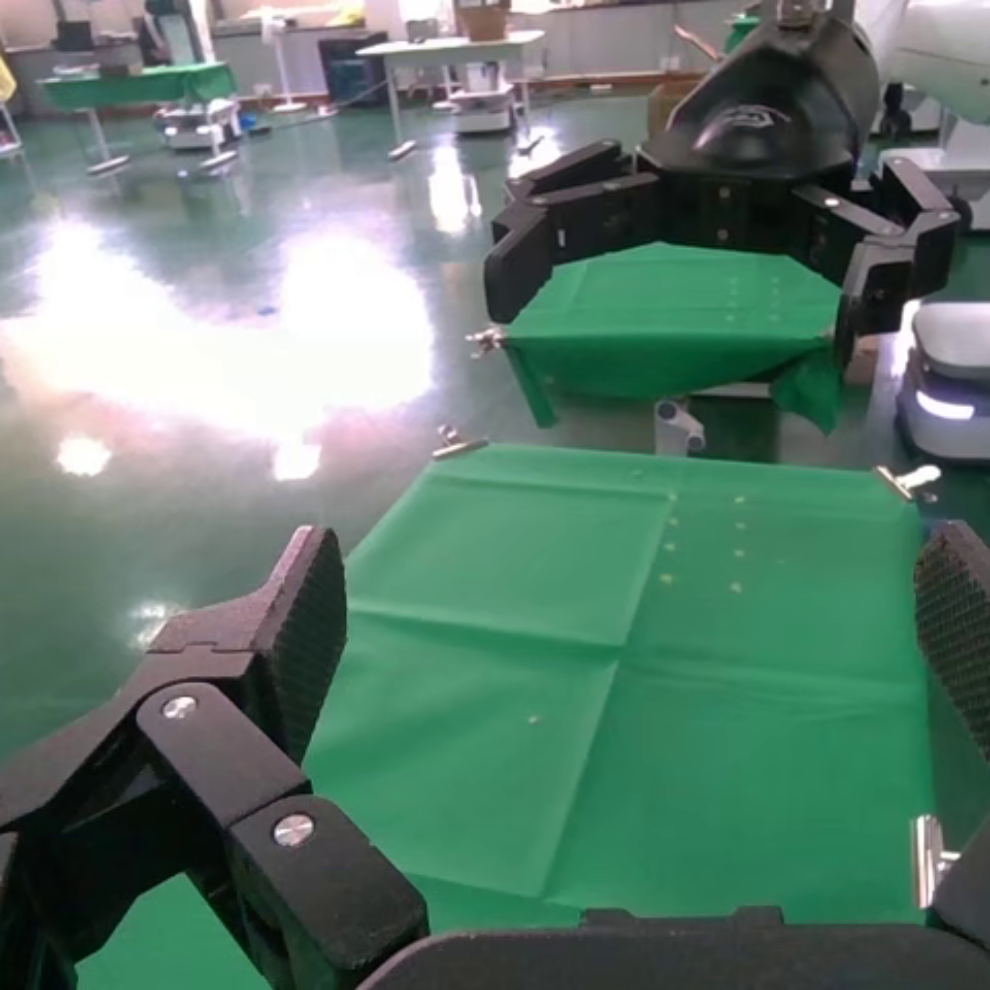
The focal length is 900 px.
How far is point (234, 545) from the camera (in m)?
2.17
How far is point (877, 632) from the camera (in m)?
0.81
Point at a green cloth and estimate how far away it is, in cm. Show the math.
Pixel: (172, 83)
Endpoints: (49, 93), (232, 80)
Apparent size = sqrt((232 - 49)^2 + (93 - 80)^2) = 183 px
Physical size: about 120.6 cm
Depth = focal length * physical size / apparent size = 900 * 120.6 / 183 = 593.1 cm
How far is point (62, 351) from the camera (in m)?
3.15
